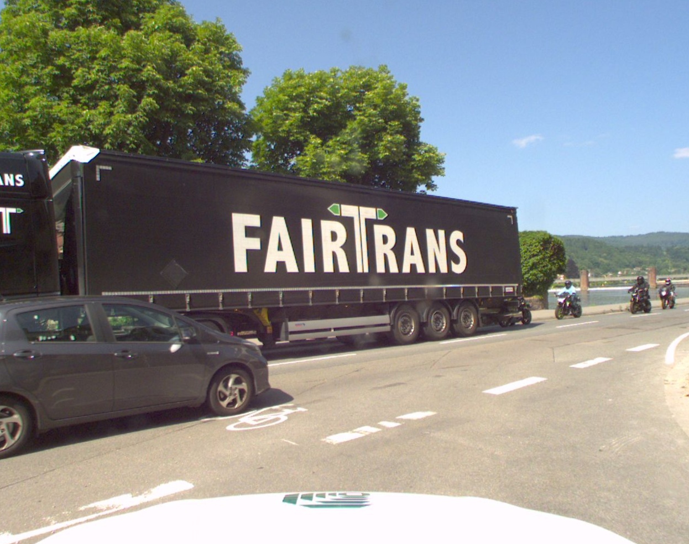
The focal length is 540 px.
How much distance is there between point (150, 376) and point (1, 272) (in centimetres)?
401

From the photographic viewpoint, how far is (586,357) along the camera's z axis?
10.5m

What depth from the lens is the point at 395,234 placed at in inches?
555

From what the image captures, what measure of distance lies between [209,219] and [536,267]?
2240 cm

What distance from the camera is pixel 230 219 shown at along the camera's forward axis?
1083 cm

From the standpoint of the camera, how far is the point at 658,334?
14807 millimetres

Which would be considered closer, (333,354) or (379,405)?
(379,405)

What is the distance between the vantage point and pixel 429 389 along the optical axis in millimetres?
7715

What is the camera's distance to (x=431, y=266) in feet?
49.0

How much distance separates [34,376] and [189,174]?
604 centimetres

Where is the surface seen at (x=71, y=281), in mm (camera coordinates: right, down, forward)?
(-4700, 160, 8959)

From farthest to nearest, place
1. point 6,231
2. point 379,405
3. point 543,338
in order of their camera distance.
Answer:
point 543,338, point 6,231, point 379,405

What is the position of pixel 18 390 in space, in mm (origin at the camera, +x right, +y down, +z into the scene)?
(-3113, 1111, 4913)

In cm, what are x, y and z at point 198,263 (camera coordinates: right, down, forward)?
(-285, -16, 1025)

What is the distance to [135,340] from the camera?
18.9ft

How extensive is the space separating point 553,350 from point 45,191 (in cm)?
1040

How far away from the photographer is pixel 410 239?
1447cm

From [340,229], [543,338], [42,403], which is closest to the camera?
[42,403]

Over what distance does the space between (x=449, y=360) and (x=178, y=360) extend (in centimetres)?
602

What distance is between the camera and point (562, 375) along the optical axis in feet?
28.3

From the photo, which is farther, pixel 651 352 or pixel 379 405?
pixel 651 352

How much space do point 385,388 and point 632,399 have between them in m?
3.17
